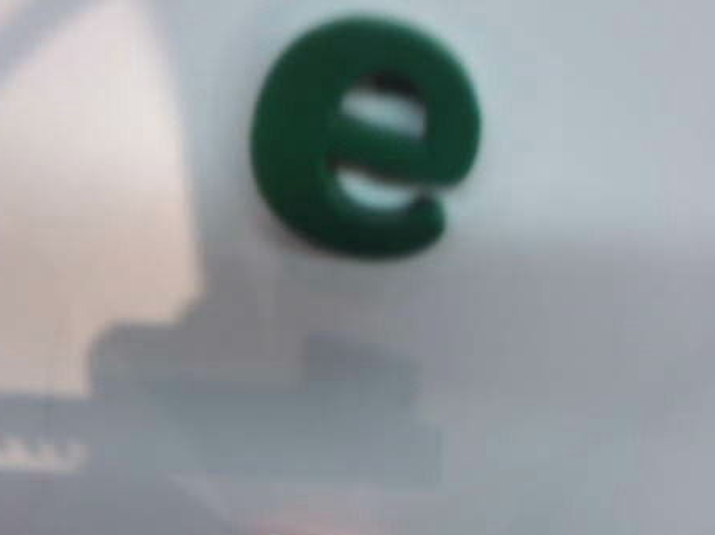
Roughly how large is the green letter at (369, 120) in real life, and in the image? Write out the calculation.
Physical size ≈ 2.5 cm
Endpoints: (317, 242), (409, 27)
Size in the image = √((409 - 317)² + (242 - 27)²) = 234 px
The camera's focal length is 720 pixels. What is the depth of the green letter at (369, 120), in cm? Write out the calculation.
Depth = focal length × physical size / size in the image = 720 × 2.5 / 234 = 7.7 cm
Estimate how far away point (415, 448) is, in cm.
9.6
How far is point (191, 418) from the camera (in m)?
0.095
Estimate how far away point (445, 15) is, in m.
0.074
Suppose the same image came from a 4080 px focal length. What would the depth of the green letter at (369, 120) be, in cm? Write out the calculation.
Depth = focal length × physical size / size in the image = 4080 × 2.5 / 234 = 43.6 cm
